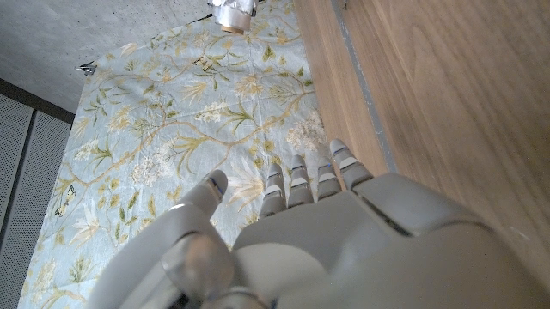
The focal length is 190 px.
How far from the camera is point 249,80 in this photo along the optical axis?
61.9cm

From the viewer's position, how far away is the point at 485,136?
12.1cm

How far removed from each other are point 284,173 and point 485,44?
391mm

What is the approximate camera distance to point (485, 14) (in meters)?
0.110

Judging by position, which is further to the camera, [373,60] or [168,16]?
[168,16]

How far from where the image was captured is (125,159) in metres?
0.553

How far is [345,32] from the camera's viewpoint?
0.297 meters

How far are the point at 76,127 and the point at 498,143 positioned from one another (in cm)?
100.8

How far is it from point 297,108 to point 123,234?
1.757 ft

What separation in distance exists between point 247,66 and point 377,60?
50.6 cm

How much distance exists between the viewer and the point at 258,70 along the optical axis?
633 mm

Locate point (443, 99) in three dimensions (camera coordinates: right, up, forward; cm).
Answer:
(13.1, 4.2, 14.6)

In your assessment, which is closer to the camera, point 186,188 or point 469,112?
point 469,112

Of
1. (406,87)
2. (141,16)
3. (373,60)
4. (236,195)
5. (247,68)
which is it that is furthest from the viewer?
(141,16)

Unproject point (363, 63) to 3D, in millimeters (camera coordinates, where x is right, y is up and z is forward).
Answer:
(124, 119, 257)

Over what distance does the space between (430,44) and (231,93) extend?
1.740 ft

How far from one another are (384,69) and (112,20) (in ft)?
3.830

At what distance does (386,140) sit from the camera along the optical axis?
0.233 m

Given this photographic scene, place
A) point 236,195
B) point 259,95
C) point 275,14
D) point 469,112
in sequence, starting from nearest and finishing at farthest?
point 469,112 → point 236,195 → point 259,95 → point 275,14

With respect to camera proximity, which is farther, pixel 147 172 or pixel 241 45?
pixel 241 45

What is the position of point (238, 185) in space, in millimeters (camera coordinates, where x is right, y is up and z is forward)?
(-80, -60, 470)

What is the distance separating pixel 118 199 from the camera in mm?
504

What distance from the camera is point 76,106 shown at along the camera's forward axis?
128.4 centimetres
